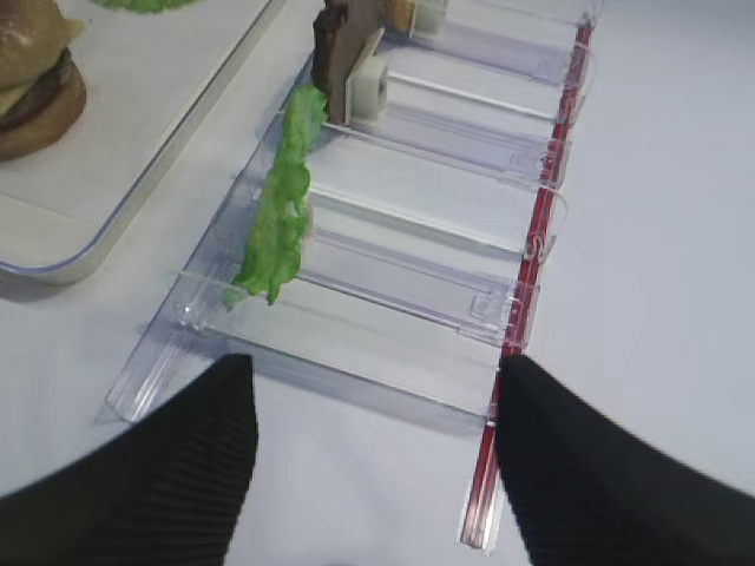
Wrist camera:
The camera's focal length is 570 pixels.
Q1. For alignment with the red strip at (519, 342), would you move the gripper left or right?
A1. right

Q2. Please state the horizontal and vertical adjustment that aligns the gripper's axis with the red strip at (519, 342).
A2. Right by 7.6 centimetres, then down by 8.4 centimetres.

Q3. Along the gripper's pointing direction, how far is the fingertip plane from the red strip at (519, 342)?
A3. About 16.7 centimetres.

